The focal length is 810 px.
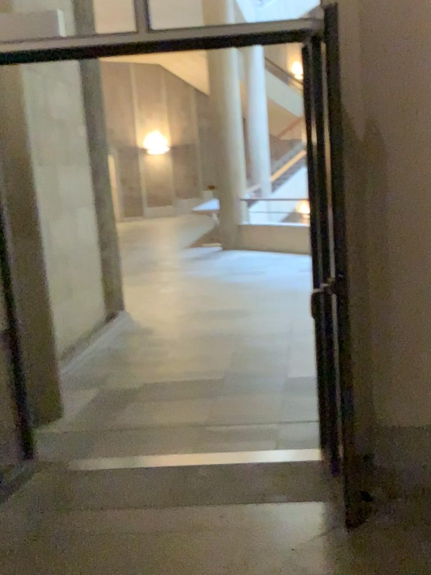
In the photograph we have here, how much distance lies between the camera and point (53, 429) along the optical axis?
4.90 m

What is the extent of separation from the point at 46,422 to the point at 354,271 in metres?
2.37

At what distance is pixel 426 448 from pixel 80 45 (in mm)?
2574

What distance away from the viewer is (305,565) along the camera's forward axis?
3.07m

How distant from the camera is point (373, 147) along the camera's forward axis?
11.5ft

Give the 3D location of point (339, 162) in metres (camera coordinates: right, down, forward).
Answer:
(0.50, -0.51, 3.25)

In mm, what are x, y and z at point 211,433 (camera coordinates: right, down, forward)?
(-21, 840, 4646)

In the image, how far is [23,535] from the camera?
356 centimetres

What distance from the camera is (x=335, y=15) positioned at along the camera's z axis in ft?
10.3

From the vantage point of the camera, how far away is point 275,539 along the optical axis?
10.9 ft

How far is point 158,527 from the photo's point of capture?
3522 millimetres

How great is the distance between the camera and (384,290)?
11.5ft

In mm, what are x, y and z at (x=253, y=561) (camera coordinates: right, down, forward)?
(147, 1074, 3141)

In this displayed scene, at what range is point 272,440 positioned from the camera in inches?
176
